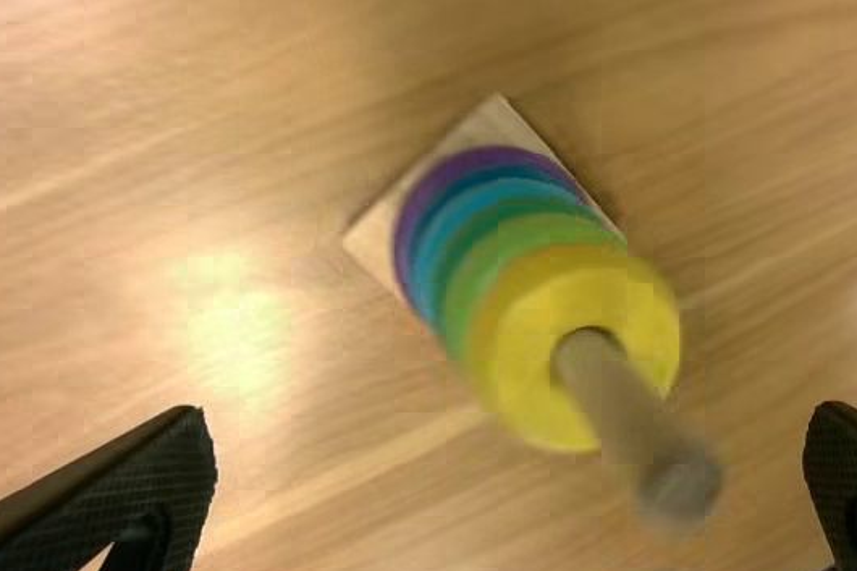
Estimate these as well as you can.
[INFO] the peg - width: 0.013 meters
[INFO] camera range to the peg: 0.107 meters
